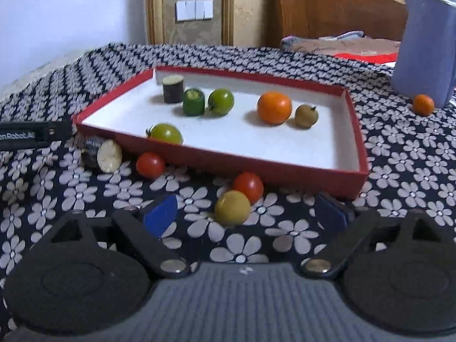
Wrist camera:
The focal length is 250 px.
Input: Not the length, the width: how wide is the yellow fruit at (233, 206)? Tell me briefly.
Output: About 0.026 m, judging by the image.
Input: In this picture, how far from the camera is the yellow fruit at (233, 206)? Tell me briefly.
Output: About 0.173 m.
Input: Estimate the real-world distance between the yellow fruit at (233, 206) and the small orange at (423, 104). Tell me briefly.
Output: About 0.388 m, straight-line.
